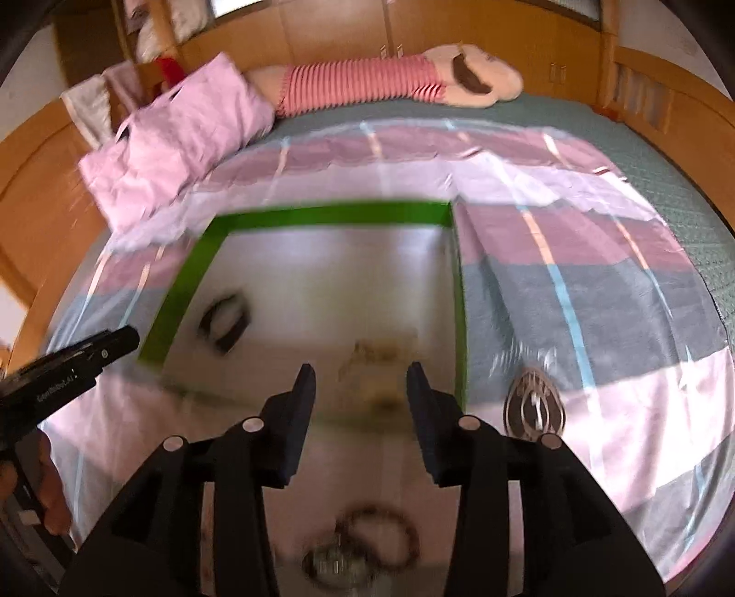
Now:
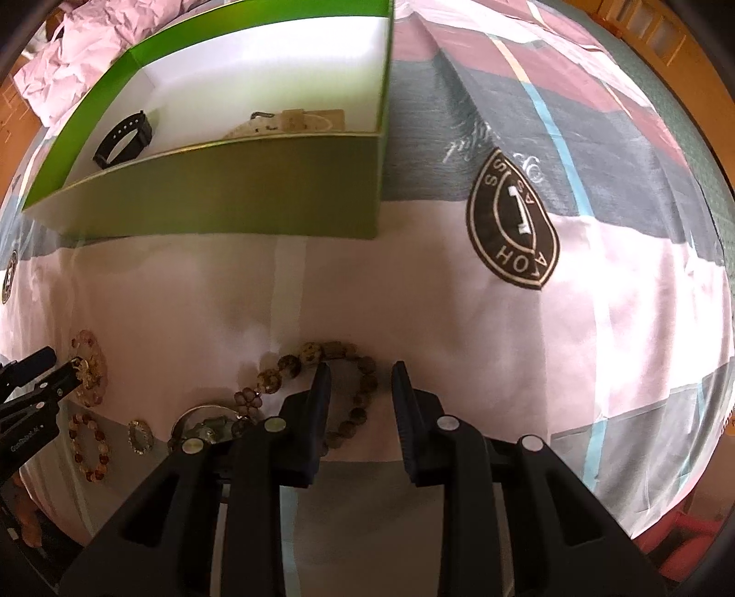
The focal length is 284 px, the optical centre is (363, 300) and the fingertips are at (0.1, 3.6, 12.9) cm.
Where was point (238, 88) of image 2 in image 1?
[325, 286]
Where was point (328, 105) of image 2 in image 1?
[406, 322]
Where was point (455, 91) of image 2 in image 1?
[498, 307]
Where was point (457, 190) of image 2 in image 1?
[498, 396]
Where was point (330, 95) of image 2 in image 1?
[405, 310]
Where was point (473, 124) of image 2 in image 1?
[510, 342]
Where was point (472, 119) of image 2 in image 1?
[510, 338]
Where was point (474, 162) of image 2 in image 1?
[510, 375]
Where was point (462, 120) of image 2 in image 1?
[503, 336]
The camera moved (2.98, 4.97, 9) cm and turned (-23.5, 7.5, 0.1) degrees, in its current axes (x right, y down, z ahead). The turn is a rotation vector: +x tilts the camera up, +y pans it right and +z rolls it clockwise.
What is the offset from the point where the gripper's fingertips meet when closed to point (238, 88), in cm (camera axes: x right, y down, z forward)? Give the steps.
In image 1: (325, 286)
Lens distortion: too large to triangulate
Depth by eye ≈ 16.9 cm
Right of the camera ≈ -10.3 cm
Down from the camera ≈ -17.5 cm
From the fingertips = (right, down, depth) - fingertips = (-10.3, -17.5, 16.9) - (0.1, 3.6, 12.9) = (-10.4, -21.1, 4.0) cm
Is that point where the fingertips would close? no
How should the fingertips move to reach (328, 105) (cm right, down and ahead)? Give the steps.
In image 1: (406, 322)
Lens distortion: too large to triangulate
Depth by eye ≈ 15.9 cm
Right of the camera ≈ -2.3 cm
Down from the camera ≈ -13.2 cm
From the fingertips = (right, down, depth) - fingertips = (-2.3, -13.2, 15.9) - (0.1, 3.6, 12.9) = (-2.4, -16.8, 3.0) cm
Is that point where the fingertips would close? no
